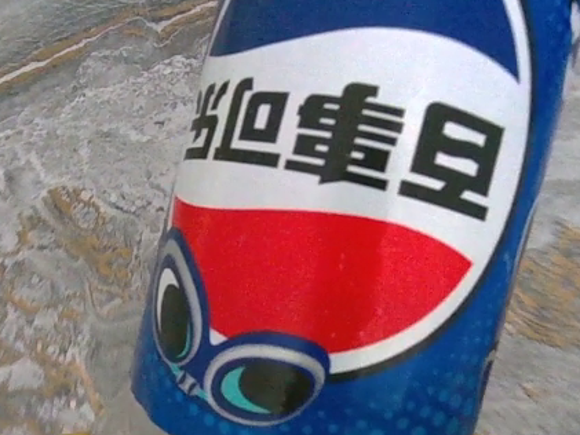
The depth of the point at (312,211) is 6.2 centimetres.
The Euclidean distance from the blue-labelled bottle @ (349,203) to the point at (312,211) measures 0.4 centimetres.
The straight-line distance between the point at (230,113) and the point at (426,178) is 2.5 centimetres.
